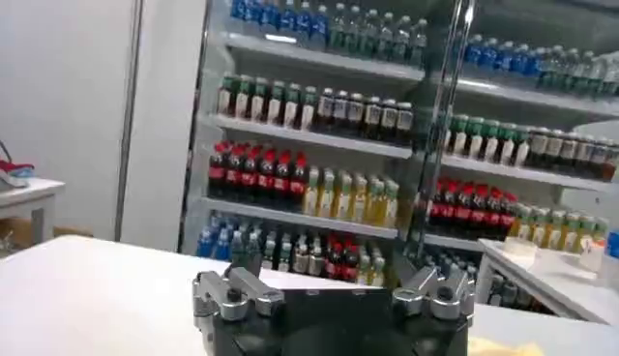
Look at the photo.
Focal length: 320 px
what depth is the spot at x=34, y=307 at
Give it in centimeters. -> 42.3 cm.
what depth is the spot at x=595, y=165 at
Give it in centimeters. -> 146.3 cm.
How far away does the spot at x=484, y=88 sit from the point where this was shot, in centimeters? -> 141.3 cm.
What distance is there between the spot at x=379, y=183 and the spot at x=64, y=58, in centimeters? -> 199.6 cm.
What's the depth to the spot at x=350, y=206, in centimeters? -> 142.0 cm.
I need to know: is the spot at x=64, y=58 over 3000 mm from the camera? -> No.
